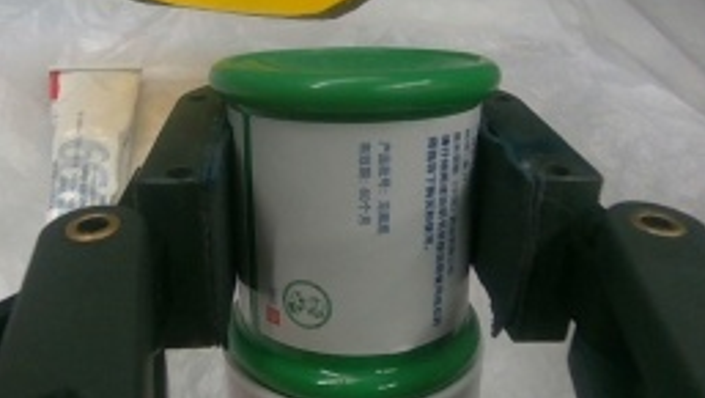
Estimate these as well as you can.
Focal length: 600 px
Measure the straight-line distance from point (x=618, y=185) to point (x=86, y=127).
(1) 19 centimetres
(2) 12 centimetres
Answer: 1
Depth of the small jar at (x=355, y=253) from the viewer?
(1) 8 centimetres
(2) 17 centimetres
Answer: 1
So how far is the small jar at (x=355, y=253) from point (x=176, y=133)?
(1) 3 centimetres
(2) 7 centimetres
Answer: 1
Given point (x=17, y=146) and point (x=242, y=385), return the one farther from the camera.
(1) point (x=17, y=146)
(2) point (x=242, y=385)
Answer: 1
Is point (x=618, y=185) nearer to the camera than point (x=437, y=270), or the other way round?
(1) point (x=437, y=270)
(2) point (x=618, y=185)
Answer: 1
Tell me how far into the scene point (x=220, y=218) sits, measured from the camera.
(1) 15 centimetres
(2) 8 centimetres
Answer: 2
